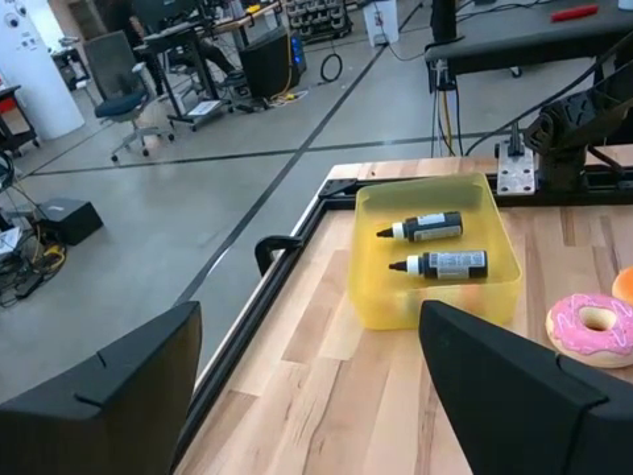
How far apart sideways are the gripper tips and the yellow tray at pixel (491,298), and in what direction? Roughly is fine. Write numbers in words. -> right twenty-two centimetres
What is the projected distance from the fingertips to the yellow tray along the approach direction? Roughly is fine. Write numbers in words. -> thirty-one centimetres
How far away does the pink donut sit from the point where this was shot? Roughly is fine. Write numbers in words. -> forty-one centimetres
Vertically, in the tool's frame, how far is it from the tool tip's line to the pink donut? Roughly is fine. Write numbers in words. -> down sixteen centimetres
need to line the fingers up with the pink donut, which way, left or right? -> right
